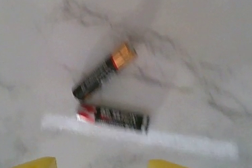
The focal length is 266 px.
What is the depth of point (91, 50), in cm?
15.3
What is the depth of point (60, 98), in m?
0.167
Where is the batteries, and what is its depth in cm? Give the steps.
Pixel: (104, 70)
Opposite edges: (74, 96), (132, 48)
Size in pixels = √((132 − 74)² + (96 − 48)²) = 75 px
Real size ≈ 4.4 cm
Distance = focal length × real size ÷ size in pixels = 266 × 4.4 ÷ 75 = 15.6 cm
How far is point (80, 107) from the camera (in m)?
0.162
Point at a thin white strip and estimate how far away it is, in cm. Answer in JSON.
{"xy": [182, 142], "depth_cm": 15.3}
